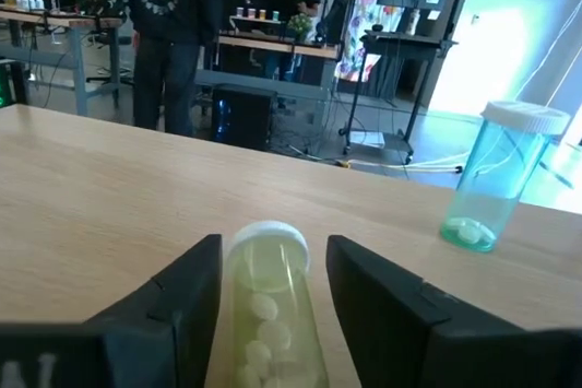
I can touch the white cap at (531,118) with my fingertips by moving 9.7 centimetres to the right, 3.5 centimetres up and 3.7 centimetres forward.
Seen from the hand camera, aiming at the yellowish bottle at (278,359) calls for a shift down.
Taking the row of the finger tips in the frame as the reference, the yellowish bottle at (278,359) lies below it.
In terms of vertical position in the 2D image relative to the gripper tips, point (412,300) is further down.
